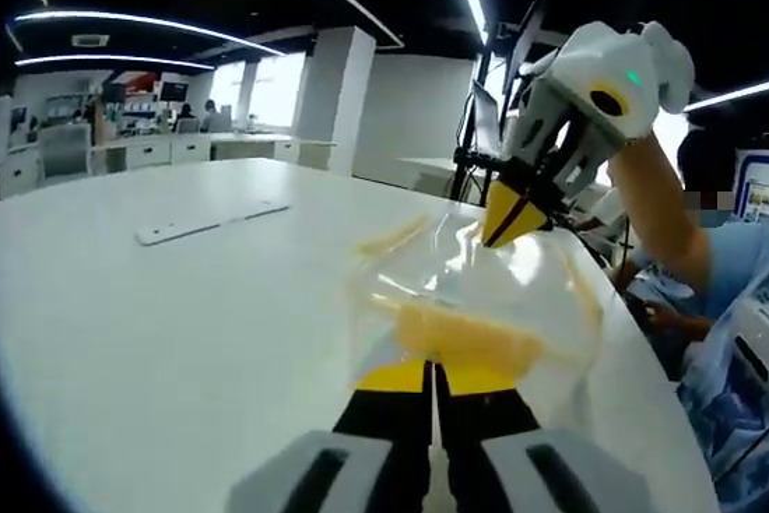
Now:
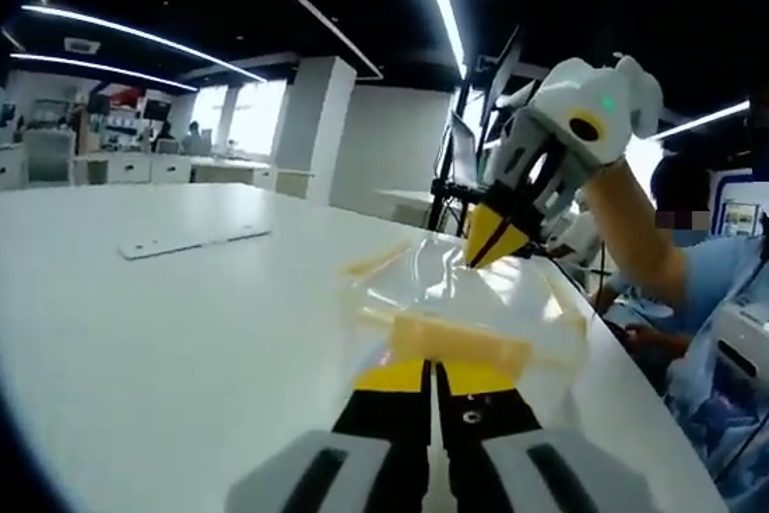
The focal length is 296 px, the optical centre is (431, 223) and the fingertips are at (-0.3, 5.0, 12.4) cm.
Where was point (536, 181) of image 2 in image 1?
[559, 150]
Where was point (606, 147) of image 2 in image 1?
[630, 122]
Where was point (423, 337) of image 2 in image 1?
[430, 328]
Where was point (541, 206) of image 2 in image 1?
[562, 183]
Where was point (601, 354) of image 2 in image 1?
[617, 340]
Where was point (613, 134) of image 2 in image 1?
[637, 109]
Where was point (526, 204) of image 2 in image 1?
[545, 181]
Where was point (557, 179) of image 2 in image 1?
[579, 154]
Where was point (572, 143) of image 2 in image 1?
[595, 115]
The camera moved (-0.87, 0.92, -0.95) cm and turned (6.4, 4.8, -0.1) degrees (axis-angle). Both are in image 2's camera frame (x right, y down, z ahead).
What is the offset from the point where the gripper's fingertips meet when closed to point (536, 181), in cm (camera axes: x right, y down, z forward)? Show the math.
Same point in image 1: (559, 150)
Lens distortion: too large to triangulate
Depth by eye ≈ 22.9 cm
Right of the camera ≈ 8.5 cm
Down from the camera ≈ -3.5 cm
From the fingertips = (right, down, depth) - fingertips = (8.5, -3.5, 22.9) - (-0.3, 5.0, 12.4) = (8.8, -8.5, 10.5) cm
Between the fingers? no
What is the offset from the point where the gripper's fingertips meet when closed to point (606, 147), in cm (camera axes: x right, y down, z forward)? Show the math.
Same point in image 1: (630, 122)
Lens distortion: too large to triangulate
Depth by eye ≈ 17.0 cm
Right of the camera ≈ 11.8 cm
Down from the camera ≈ -5.2 cm
From the fingertips = (right, down, depth) - fingertips = (11.8, -5.2, 17.0) - (-0.3, 5.0, 12.4) = (12.1, -10.2, 4.6) cm
Between the fingers? no
